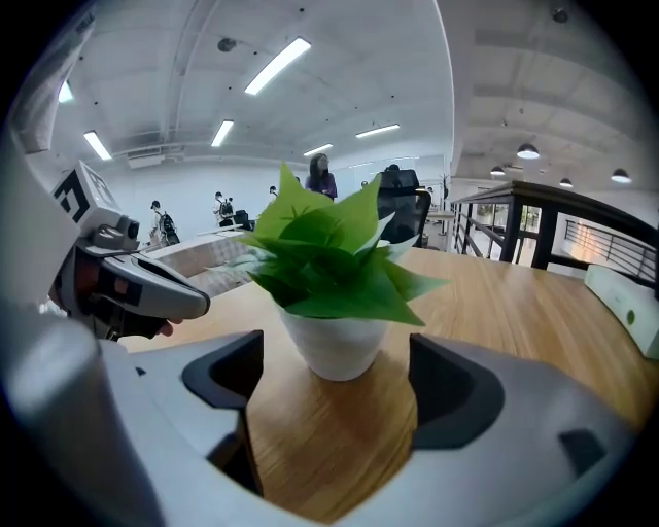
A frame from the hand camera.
Range to the spot at <404, 327> (feet)?
0.6 ft
Work out how far the spot at <436, 133> is from the spot at <439, 179>. (Unit: feet)
4.6 ft
Find the small white pot and give the pixel. If it isn't there, say "unknown".
<332, 345>
